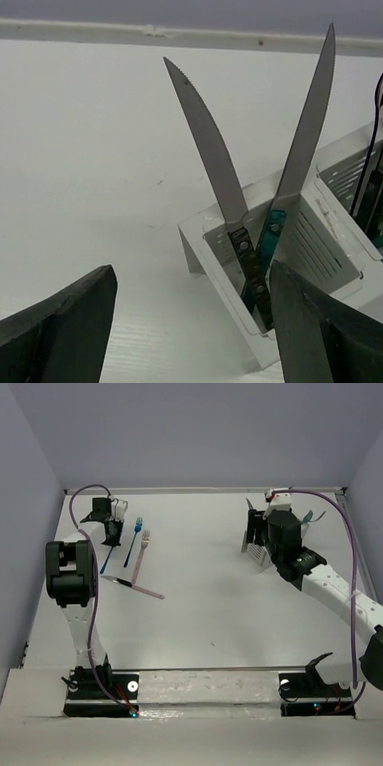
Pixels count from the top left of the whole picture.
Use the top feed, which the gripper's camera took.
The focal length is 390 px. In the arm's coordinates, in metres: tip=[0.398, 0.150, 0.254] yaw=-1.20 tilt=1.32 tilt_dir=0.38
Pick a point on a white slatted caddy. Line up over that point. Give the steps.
White slatted caddy: at (323, 244)
Where the gripper would land: (207, 352)
Offset right in the picture ≈ 0.085 m
Offset up in the picture ≈ 0.058 m
Picture right, in the arm's axes = (cos(yaw), sin(yaw)) = (cos(-1.20), sin(-1.20)) = (0.362, -0.932)
Picture up, in the arm's axes = (-sin(yaw), cos(yaw)) = (0.932, 0.362)
Move = offset right × picture right + offset up × picture up = 0.085 × (0.362, -0.932) + 0.058 × (0.932, 0.362) = (0.085, -0.058) m
Target = tip + move = (0.398, 0.150) + (0.085, -0.058) = (0.483, 0.092) m
Distance to move = √(0.085² + (-0.058)²) = 0.103 m
Lined up before moving (within 0.02 m)? 0.103 ≥ 0.02, so no
